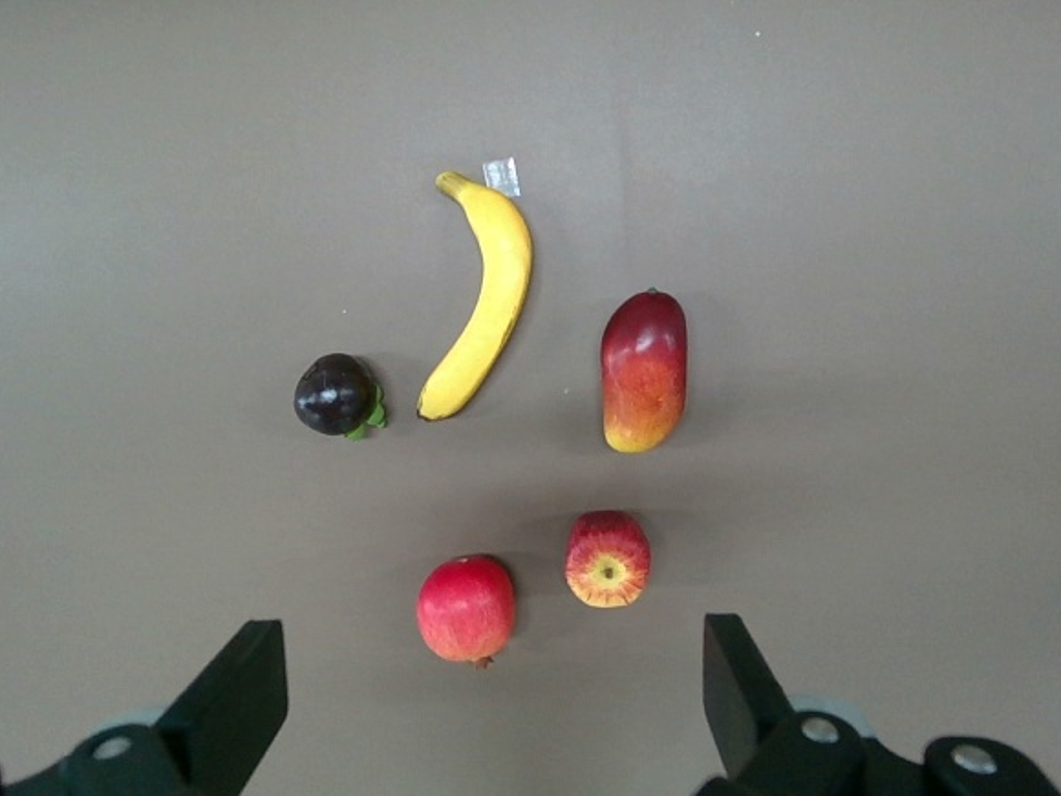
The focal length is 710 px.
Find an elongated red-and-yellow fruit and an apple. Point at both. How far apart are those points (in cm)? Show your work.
Elongated red-and-yellow fruit: pixel (644, 337), depth ≈ 49.8 cm
Apple: pixel (608, 549), depth ≈ 51.8 cm
Difference in the image plane ≈ 15.6 cm
Depth difference = 51.8 - 49.8 = 2.0 cm
Straight-line distance = √(difference in the image plane² + depth difference²) = √(15.6² + 2.0²) = 15.7 cm
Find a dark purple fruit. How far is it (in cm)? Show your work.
Position in the image: (337, 394)
Edges: (295, 396), (381, 396)
Size in the image = 381 - 295 = 86 px
Actual size ≈ 6.3 cm
Depth = focal length · actual size / size in the image = 710 · 6.3 / 86 = 52.0 cm
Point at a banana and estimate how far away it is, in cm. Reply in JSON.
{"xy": [494, 218], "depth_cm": 52.0}
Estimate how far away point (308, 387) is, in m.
0.525
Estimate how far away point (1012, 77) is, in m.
0.505
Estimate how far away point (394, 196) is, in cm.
55.2
